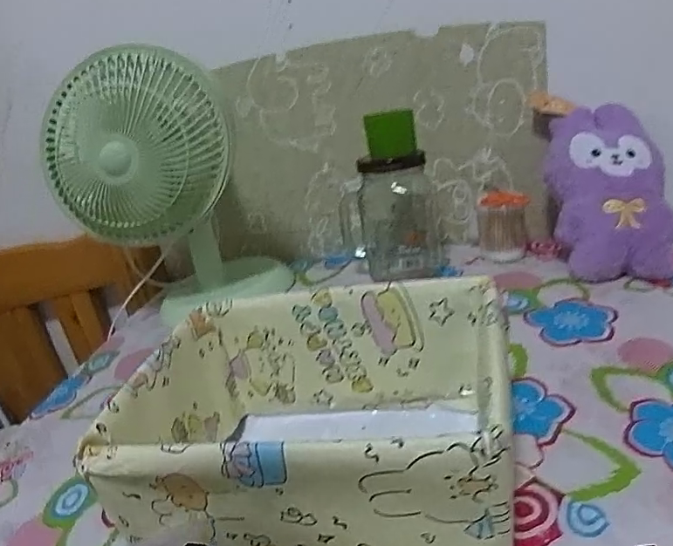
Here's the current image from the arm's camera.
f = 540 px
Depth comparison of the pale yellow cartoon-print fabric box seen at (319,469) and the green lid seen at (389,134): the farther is the green lid.
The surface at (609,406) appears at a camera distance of 315 mm.
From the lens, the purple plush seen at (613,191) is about 493 mm away.
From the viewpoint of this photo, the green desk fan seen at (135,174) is 494 mm away.
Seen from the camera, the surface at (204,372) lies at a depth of 336 mm.
